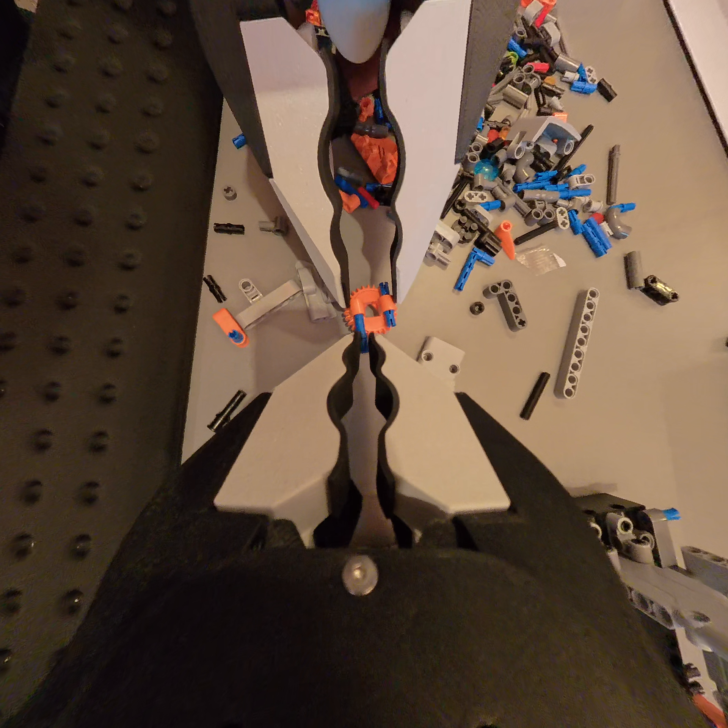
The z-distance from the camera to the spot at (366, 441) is 16.9 centimetres.
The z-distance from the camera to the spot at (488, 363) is 18.2 centimetres.
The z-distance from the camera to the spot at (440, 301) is 18.5 centimetres.
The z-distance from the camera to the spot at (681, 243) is 20.6 centimetres.
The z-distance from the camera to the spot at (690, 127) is 22.1 centimetres.
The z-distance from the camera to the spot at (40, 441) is 13.5 centimetres.
